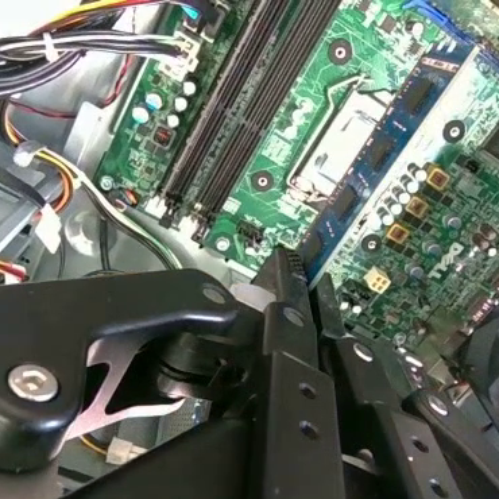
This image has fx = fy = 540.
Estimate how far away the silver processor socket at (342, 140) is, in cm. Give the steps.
Actual span ≈ 6.0 cm
Opposite edges: (308, 192), (375, 92)
Span in the image = sqrt((375 - 308)^2 + (192 - 92)^2) = 120 px
Distance from the camera = focal length * actual span / span in the image = 540 * 6.0 / 120 = 27.0 cm
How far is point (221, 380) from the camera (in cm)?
11.5
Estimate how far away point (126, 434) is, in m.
0.299
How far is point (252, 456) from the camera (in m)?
0.082
